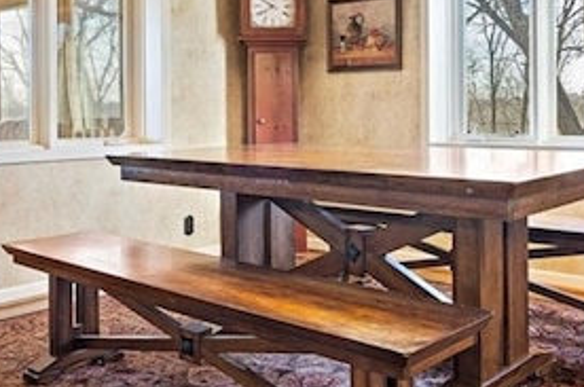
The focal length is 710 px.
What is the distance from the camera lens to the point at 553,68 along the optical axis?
3993 mm

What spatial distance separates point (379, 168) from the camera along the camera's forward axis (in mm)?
2383

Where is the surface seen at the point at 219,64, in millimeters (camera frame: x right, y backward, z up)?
(-496, -4932, 907)

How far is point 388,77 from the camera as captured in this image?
15.2 ft

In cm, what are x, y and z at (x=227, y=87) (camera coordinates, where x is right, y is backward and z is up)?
(-44, -501, 76)

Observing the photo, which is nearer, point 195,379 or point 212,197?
point 195,379

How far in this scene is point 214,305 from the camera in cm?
211

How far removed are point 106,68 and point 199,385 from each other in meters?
2.51

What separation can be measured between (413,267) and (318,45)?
198 centimetres

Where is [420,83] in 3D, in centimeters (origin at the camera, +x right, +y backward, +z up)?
(84, -447, 72)

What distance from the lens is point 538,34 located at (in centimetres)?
400

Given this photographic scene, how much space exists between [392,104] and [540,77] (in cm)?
102

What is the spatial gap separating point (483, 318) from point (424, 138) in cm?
267

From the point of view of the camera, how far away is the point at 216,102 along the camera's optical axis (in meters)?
4.94

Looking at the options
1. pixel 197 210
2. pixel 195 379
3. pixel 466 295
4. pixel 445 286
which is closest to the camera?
pixel 466 295

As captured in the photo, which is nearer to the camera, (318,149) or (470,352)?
(470,352)

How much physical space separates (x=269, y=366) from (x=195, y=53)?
254 centimetres

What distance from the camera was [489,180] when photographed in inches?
77.2

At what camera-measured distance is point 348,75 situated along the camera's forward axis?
4.85 metres

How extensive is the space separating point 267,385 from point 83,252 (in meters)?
1.07

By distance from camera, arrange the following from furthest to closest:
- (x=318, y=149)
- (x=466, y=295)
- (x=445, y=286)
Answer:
(x=445, y=286) > (x=318, y=149) > (x=466, y=295)

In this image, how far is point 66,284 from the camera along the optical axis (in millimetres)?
2876

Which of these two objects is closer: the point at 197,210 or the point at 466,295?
the point at 466,295
